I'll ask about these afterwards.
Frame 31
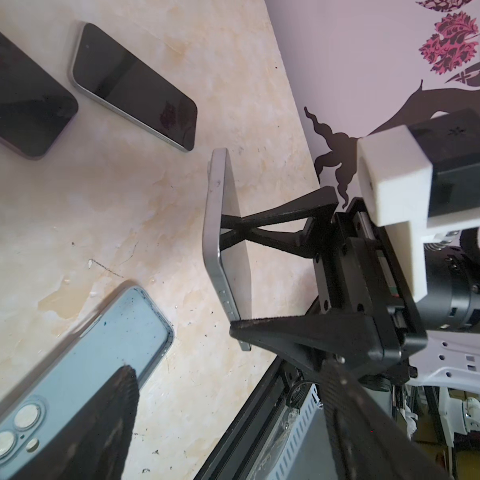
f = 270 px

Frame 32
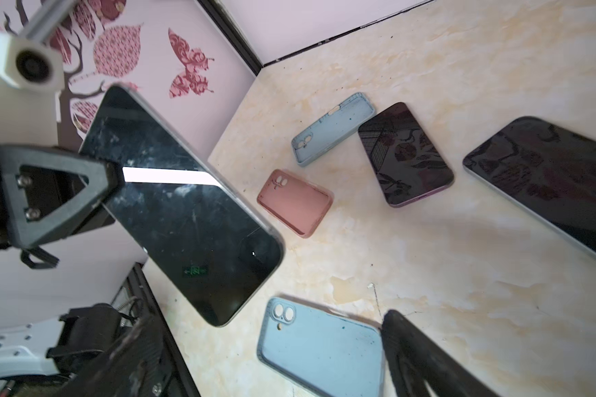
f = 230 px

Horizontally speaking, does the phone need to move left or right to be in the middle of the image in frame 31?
right
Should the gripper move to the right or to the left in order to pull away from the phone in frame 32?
left
